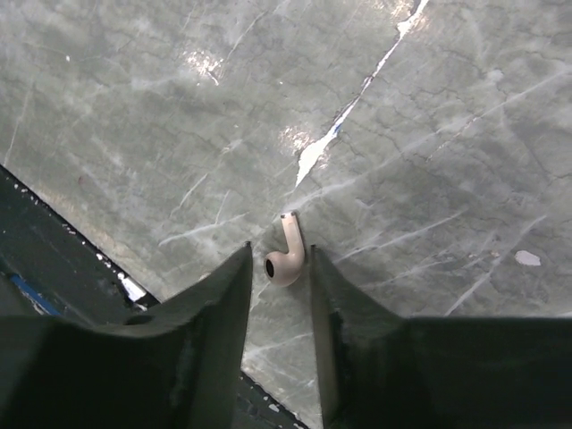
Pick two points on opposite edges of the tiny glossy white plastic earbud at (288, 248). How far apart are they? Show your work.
Real size ≈ 2.7 cm
Edge pixels: (275, 284), (298, 224)
Size in pixels = √((298 − 275)² + (284 − 224)²) = 64 px
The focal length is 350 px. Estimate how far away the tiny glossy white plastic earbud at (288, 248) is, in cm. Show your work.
Distance from the camera = focal length × real size / size in pixels = 350 × 2.7 / 64 = 14.8 cm
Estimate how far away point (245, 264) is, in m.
0.135
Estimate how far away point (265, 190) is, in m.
0.151
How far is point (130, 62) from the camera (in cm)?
15.4
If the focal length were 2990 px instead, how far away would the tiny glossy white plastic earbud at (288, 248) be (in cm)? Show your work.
Distance from the camera = focal length × real size / size in pixels = 2990 × 2.7 / 64 = 126.1 cm
